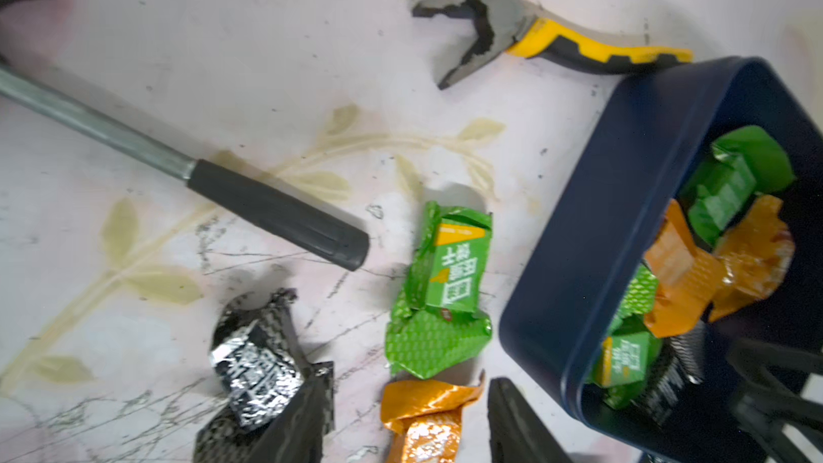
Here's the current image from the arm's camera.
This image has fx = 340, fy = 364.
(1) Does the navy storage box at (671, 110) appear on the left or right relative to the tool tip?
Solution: right
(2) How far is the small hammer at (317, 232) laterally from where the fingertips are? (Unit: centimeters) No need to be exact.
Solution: left: 4 centimeters
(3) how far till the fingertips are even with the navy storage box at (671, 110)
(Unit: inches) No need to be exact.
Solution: approximately 4 inches
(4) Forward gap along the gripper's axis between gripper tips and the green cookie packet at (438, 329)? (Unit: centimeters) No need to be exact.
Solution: approximately 6 centimeters
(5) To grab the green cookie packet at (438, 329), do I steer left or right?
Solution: right
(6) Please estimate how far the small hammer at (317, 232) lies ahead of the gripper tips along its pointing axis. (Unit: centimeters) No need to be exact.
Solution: approximately 7 centimeters
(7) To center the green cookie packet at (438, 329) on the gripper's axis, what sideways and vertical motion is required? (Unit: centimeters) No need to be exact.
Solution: right: 2 centimeters, down: 4 centimeters
